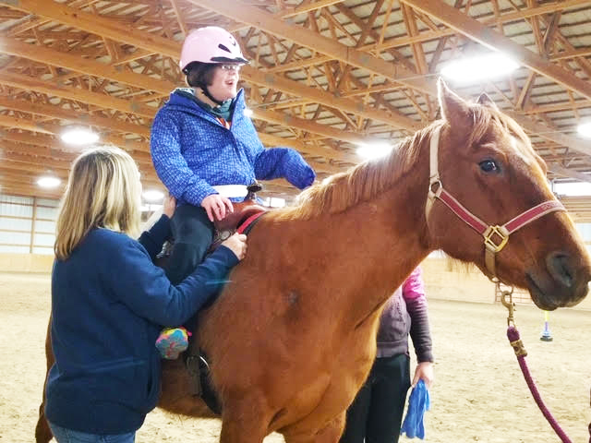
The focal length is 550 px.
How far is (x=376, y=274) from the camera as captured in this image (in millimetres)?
2010

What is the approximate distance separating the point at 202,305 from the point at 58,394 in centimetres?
57

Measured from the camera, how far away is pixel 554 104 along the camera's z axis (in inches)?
532

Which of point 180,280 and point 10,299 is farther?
point 10,299

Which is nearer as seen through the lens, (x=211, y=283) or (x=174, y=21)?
(x=211, y=283)

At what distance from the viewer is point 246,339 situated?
2.00m

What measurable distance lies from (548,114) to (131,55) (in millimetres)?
11732

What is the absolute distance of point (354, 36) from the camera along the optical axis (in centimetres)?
1188

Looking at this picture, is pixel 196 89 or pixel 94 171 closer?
pixel 94 171

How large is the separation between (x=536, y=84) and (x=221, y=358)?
13.7 m

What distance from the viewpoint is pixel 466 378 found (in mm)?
6949

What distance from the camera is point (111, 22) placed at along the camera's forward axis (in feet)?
26.9

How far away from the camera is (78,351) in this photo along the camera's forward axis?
1.85 metres

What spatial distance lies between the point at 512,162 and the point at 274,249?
0.91 meters

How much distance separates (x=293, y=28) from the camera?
8195mm

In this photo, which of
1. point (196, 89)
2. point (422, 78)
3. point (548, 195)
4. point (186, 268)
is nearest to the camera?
point (548, 195)

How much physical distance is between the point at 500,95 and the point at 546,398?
31.1 ft

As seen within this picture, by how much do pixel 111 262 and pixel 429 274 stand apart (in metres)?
21.5

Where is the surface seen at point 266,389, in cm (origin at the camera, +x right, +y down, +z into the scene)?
(-10, 59, 195)

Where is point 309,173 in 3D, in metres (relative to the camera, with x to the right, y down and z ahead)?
(0.07, -0.24, 2.79)

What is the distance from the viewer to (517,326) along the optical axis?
1223 centimetres

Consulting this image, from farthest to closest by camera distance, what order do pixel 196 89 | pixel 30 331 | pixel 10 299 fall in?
pixel 10 299, pixel 30 331, pixel 196 89

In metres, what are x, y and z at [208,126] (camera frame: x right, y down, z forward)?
(-0.39, -0.42, 2.46)
